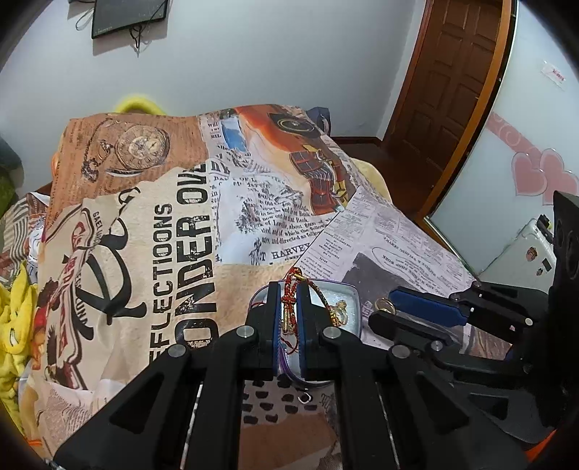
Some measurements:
Operator: Work out how far the spot at (144, 175) is from the camera's viewpoint. I need it in centimeters. Number only.
Robot: 34.8
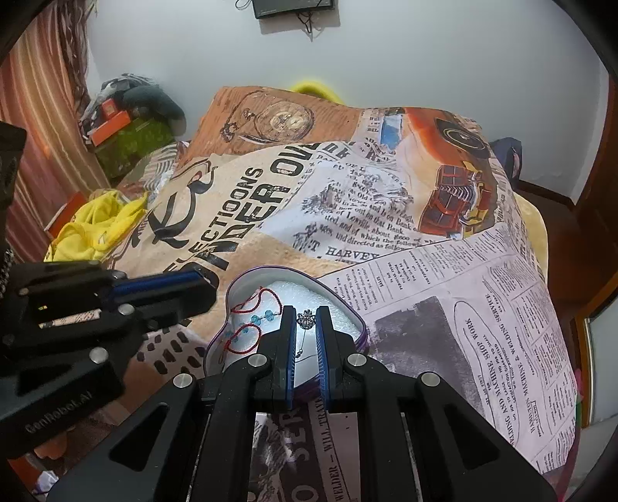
Operator: Work out how far the spot at (161, 136) is from the camera's viewpoint. I need it in centimeters. Number only.
Robot: 130.5
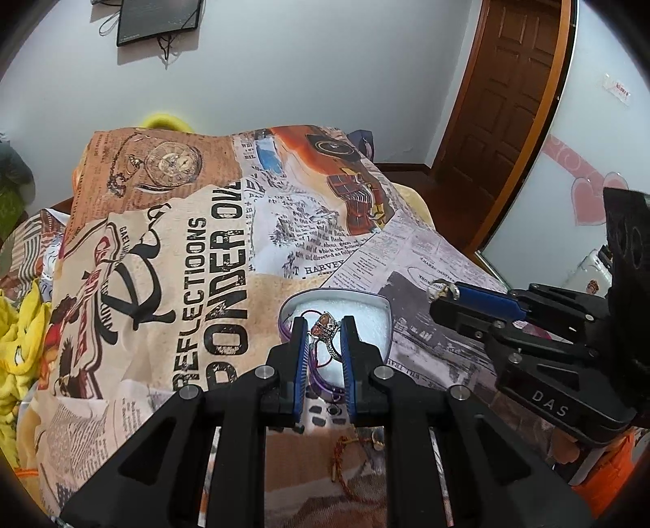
Operator: Work out how far the spot at (450, 261) is from the camera's viewpoint. I need it in centimeters. Number only.
Robot: 32.8
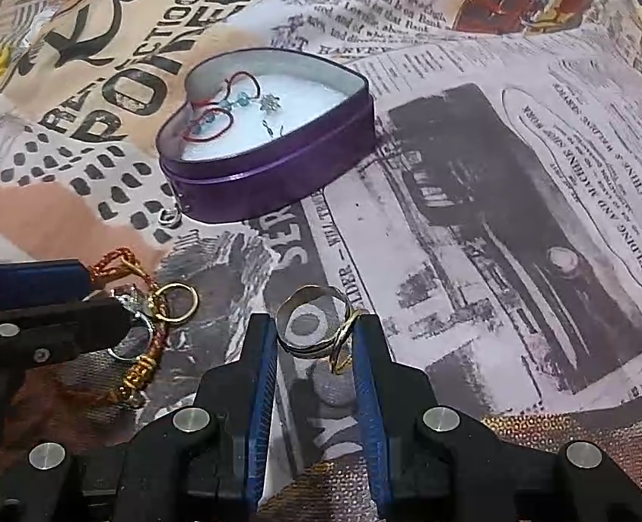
Operator: Work out how far the spot at (120, 62) is from the camera's viewpoint. I need it in centimeters. Number only.
Robot: 29.3
